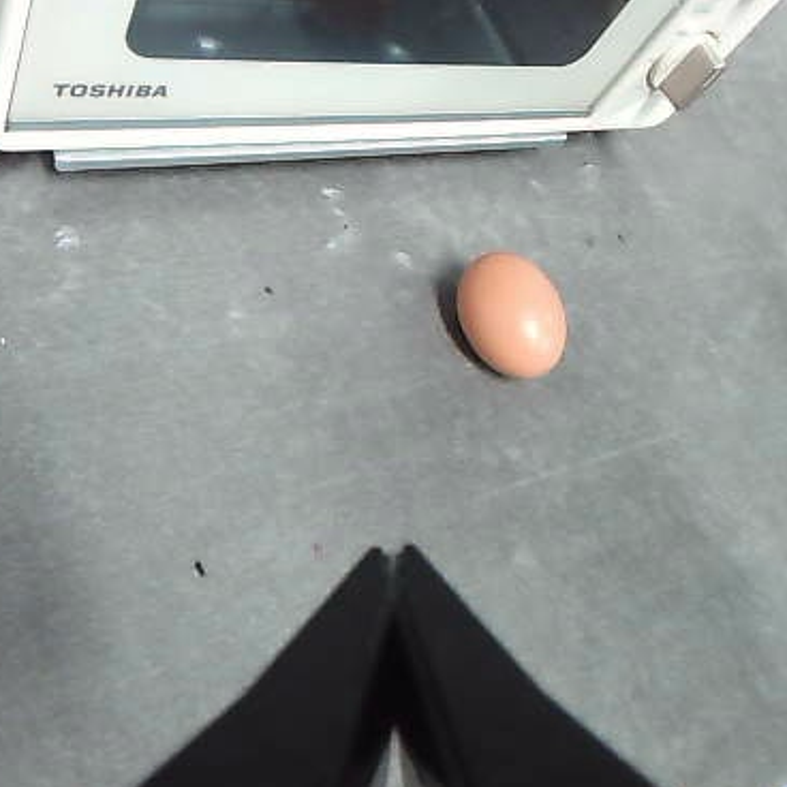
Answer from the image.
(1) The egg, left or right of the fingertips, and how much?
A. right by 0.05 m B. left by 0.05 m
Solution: A.
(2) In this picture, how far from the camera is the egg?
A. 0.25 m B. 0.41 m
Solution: B.
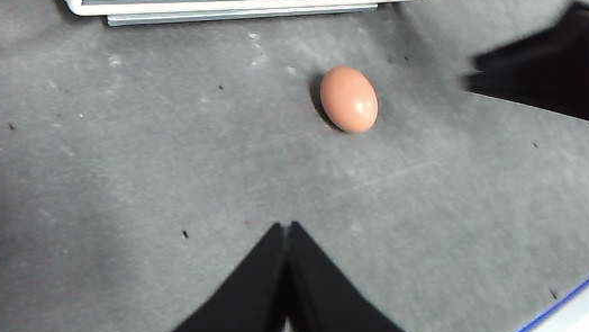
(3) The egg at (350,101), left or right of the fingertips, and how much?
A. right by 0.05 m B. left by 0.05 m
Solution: A.
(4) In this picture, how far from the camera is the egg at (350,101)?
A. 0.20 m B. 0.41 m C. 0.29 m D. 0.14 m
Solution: B.
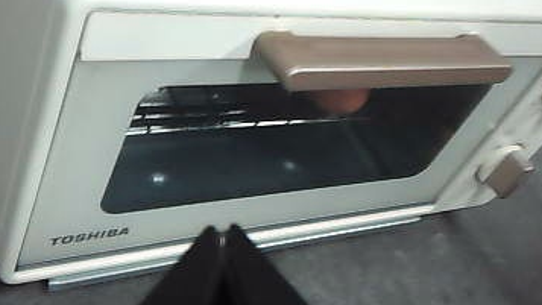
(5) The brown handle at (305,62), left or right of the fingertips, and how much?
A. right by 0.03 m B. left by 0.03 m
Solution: A.
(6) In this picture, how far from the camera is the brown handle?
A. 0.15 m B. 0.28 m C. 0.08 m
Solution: B.
